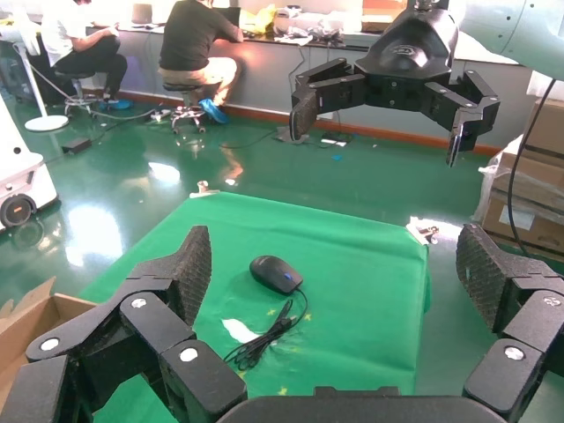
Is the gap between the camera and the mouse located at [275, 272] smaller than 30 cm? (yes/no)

No

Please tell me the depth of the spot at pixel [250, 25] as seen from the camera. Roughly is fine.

295 cm

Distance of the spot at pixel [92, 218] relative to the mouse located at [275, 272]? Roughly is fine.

179 cm

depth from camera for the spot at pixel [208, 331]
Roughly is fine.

63 cm

